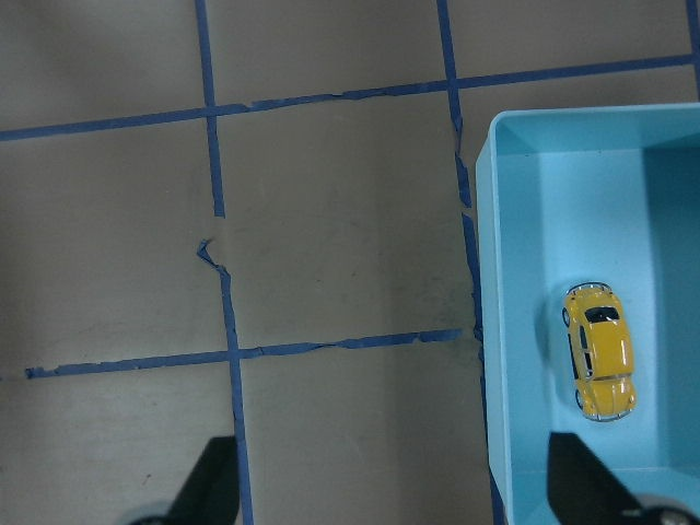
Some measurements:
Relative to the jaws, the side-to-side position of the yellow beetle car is 197 millimetres right.
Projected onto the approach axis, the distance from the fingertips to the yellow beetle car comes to 277 millimetres.
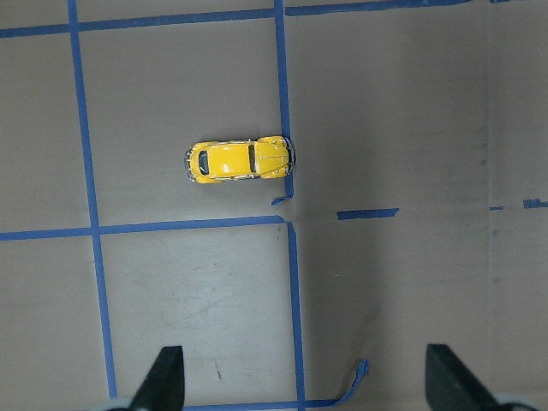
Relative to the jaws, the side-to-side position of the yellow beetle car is 22 millimetres left.
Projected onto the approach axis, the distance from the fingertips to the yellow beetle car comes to 296 millimetres.
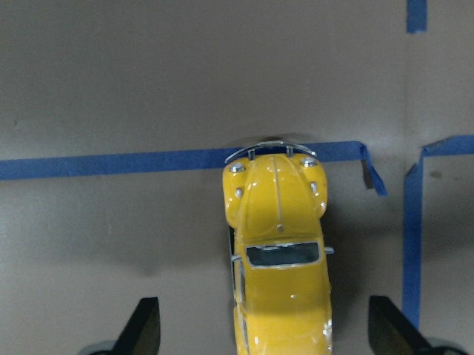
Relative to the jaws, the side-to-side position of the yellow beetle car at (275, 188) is 4 millimetres right.
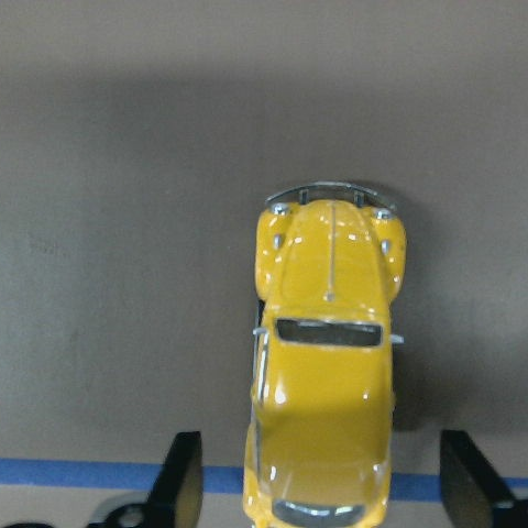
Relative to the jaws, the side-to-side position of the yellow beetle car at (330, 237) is 1 millimetre right.
